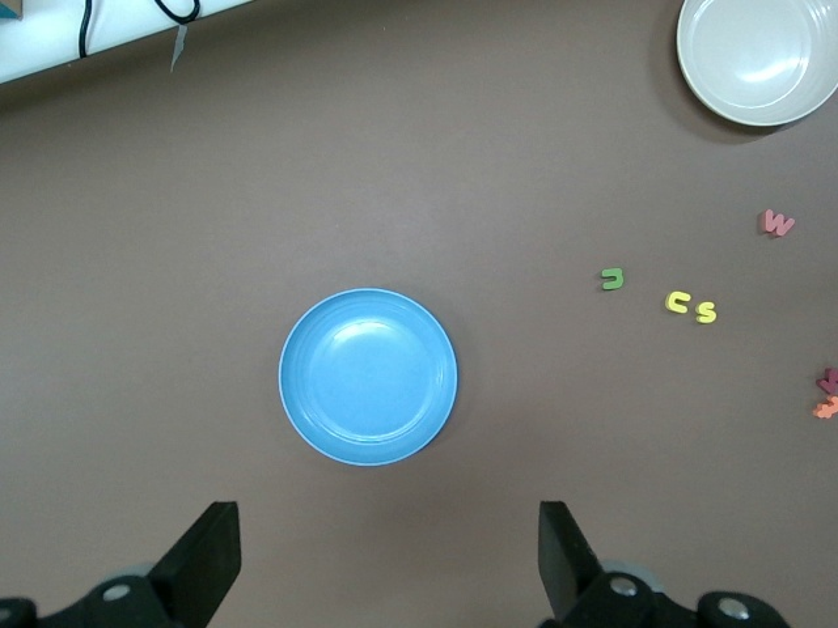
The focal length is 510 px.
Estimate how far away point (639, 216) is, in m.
0.59
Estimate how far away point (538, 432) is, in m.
0.59
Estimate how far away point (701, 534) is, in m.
0.59
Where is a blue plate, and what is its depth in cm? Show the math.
Location: (369, 378)
Opposite edges: (305, 314), (431, 440)
Size in the image = √((431 - 305)² + (440 - 314)²) = 178 px
True size ≈ 20.0 cm
Distance from the camera = focal length · true size / size in the image = 510 · 20.0 / 178 = 57.3 cm
